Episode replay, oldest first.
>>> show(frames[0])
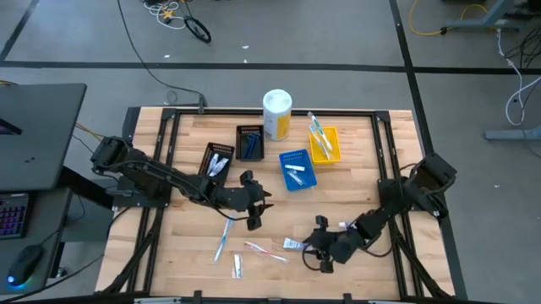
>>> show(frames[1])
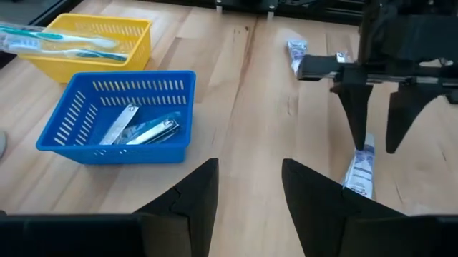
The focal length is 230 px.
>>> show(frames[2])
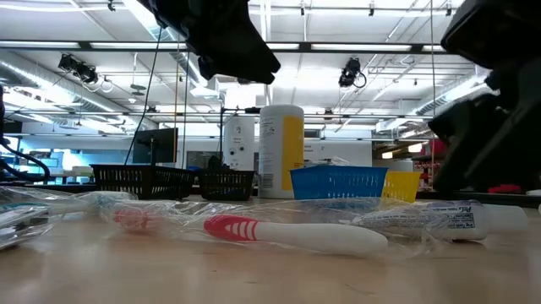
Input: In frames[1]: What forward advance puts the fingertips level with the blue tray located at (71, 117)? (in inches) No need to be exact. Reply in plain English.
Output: The forward offset of the blue tray located at (71, 117) from the gripper's fingertips along the approach axis is 6 inches.
